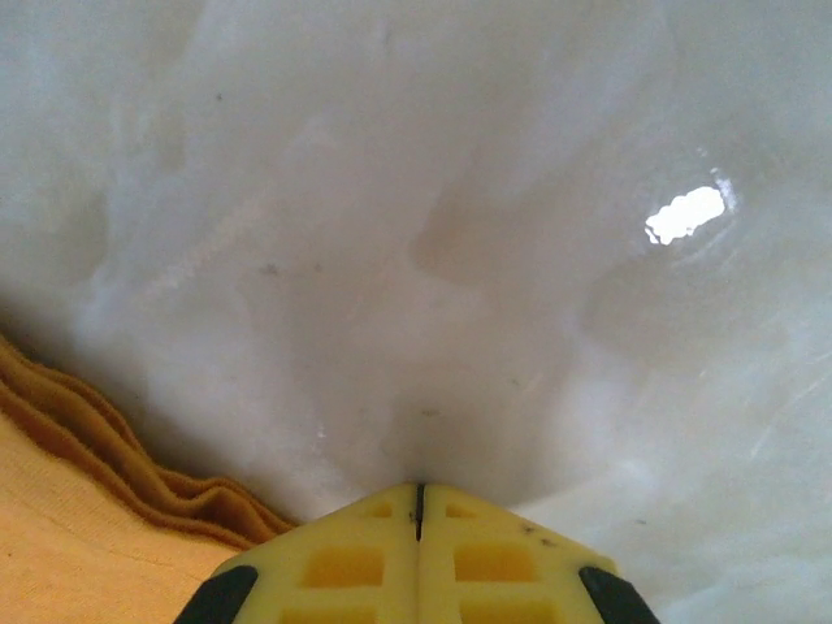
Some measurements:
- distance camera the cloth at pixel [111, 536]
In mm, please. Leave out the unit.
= 83
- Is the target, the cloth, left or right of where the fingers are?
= left
